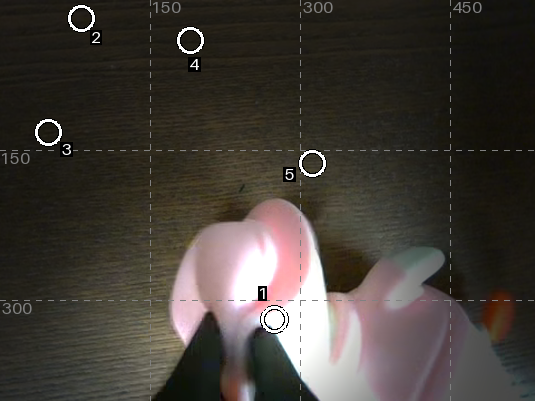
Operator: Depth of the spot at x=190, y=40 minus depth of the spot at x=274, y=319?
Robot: ~5 centimeters
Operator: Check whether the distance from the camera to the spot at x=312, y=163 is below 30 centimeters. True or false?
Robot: true
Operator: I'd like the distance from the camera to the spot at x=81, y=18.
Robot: ~14 centimeters
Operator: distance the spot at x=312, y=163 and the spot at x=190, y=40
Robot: ~7 centimeters
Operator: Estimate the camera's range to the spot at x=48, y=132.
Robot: ~14 centimeters
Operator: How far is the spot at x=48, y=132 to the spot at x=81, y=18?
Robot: ~5 centimeters
